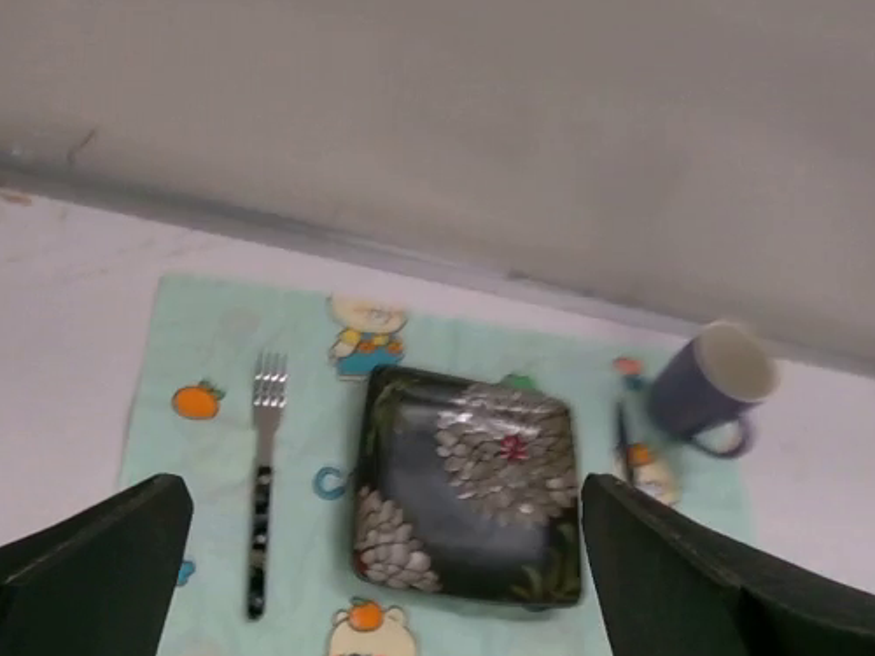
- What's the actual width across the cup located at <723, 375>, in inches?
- About 3.3 in across.
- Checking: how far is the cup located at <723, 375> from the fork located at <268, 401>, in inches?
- It's about 16.0 in.
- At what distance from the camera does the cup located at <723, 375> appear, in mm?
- Looks like 621 mm.
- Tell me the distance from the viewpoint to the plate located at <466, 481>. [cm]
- About 57.7 cm from the camera.
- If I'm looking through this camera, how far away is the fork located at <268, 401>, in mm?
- Close to 570 mm.
